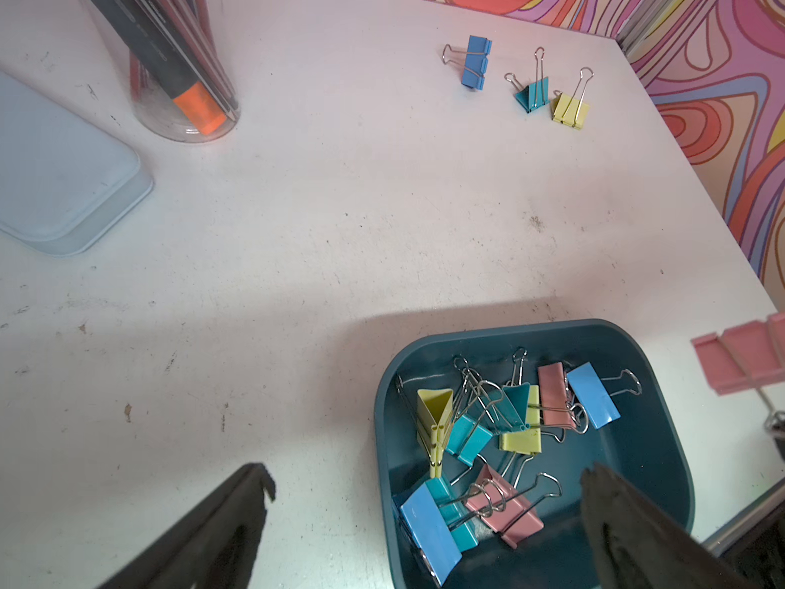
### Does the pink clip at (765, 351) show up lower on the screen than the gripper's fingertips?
no

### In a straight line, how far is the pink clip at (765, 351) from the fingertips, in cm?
21.0

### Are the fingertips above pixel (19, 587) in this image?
yes

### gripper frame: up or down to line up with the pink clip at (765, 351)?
down

